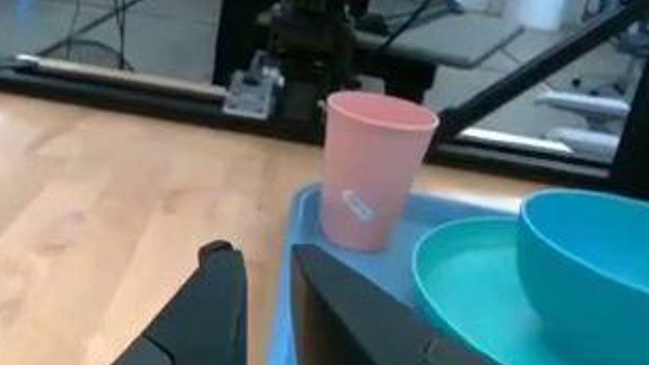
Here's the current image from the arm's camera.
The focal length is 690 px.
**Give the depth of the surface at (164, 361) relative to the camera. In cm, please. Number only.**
7

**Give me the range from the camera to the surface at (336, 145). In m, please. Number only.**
0.51

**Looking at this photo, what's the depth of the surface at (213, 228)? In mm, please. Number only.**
525

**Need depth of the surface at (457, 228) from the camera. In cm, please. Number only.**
53

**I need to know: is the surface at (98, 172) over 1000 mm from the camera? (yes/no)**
No

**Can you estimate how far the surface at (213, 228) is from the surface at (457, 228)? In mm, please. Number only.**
180

